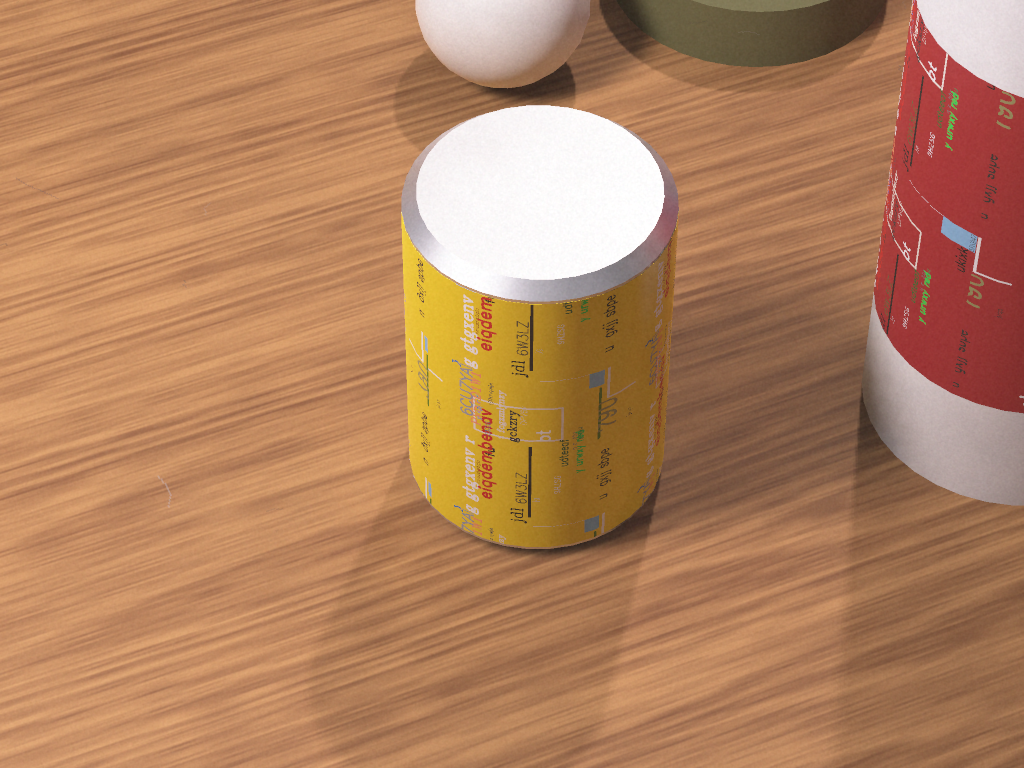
### Camera-to-can seen at (538, 323) range (meters)?
0.790 m

### Which of these two is further from the camera: the surface at (485, 286), the surface at (698, 8)?
the surface at (698, 8)

### If I'm looking through this camera, how far away is the surface at (886, 120) (meters)?
0.984 m

### I need to know which of the surface at (601, 379) and the surface at (502, 100) is farther from the camera.
the surface at (502, 100)

### I want to know how far the surface at (431, 28) is from the camera. [meters]
0.967 m

